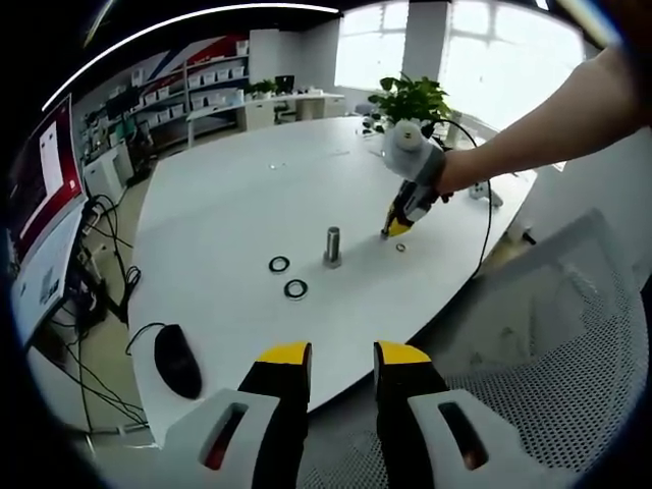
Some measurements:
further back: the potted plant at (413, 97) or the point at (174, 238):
The potted plant at (413, 97)
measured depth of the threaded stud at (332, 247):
32.6 centimeters
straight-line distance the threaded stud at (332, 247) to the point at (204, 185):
48.0 centimeters
